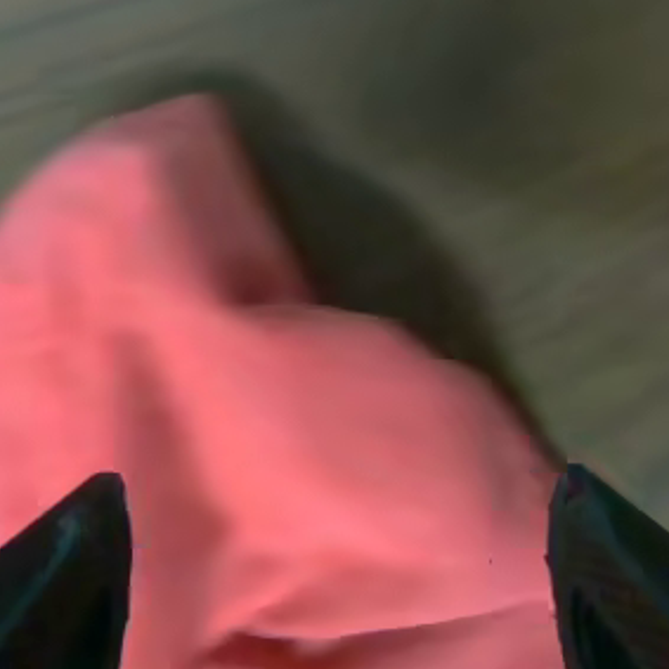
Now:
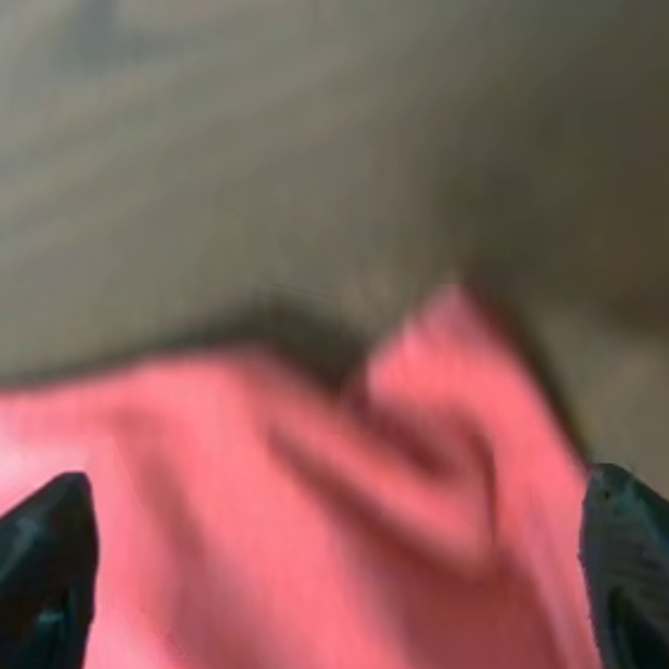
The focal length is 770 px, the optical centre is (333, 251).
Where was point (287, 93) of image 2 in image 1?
out of view
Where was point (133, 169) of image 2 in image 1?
out of view
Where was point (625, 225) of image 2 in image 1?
out of view
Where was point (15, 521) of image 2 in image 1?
on the gripper
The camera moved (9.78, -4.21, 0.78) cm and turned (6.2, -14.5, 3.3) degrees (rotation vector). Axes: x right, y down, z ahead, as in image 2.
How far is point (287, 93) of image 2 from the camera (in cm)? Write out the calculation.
In image 1: out of view, so can't triangulate
Depth by eye ≈ 21.5 cm
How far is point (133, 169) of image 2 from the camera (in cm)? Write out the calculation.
In image 1: out of view, so can't triangulate
Depth by eye ≈ 23.5 cm
